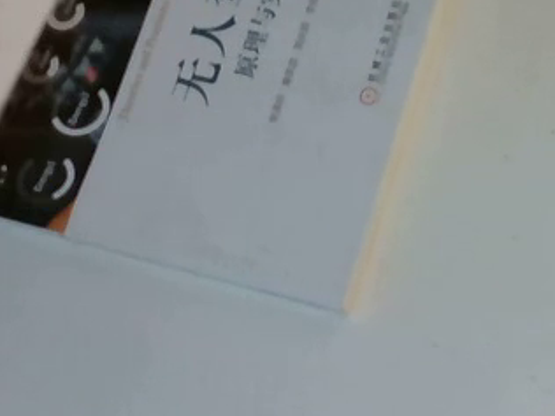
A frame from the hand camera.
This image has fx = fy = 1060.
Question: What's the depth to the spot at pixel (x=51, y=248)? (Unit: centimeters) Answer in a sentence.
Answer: The spot at pixel (x=51, y=248) appears at a camera distance of 35.9 centimeters.

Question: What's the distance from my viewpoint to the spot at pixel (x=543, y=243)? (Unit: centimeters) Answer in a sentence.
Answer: The camera sees the spot at pixel (x=543, y=243) at a depth of 32.8 centimeters.

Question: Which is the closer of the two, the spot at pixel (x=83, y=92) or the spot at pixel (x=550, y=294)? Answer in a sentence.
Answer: Between the spot at pixel (x=83, y=92) and the spot at pixel (x=550, y=294), the one closer to the camera is the spot at pixel (x=550, y=294).

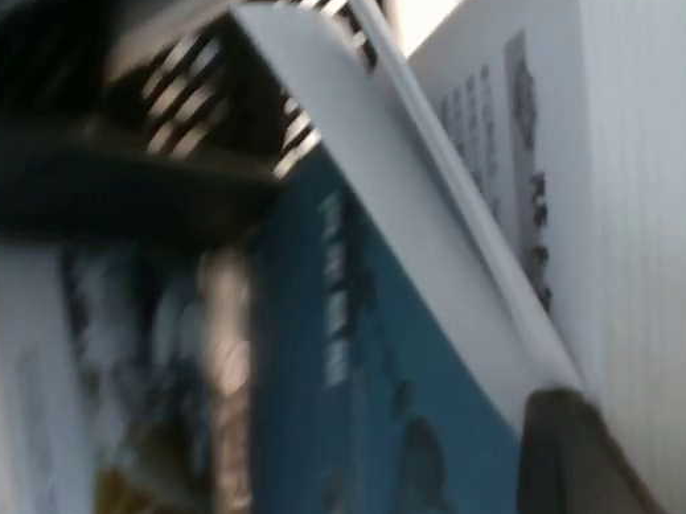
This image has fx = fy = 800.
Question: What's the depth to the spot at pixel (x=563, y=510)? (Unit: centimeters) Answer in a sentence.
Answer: The spot at pixel (x=563, y=510) appears at a camera distance of 8.0 centimeters.

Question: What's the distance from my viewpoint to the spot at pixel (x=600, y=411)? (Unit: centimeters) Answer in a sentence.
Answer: The camera sees the spot at pixel (x=600, y=411) at a depth of 10.7 centimeters.

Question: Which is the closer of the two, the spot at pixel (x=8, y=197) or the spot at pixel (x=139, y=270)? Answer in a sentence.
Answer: Between the spot at pixel (x=8, y=197) and the spot at pixel (x=139, y=270), the one closer to the camera is the spot at pixel (x=8, y=197).

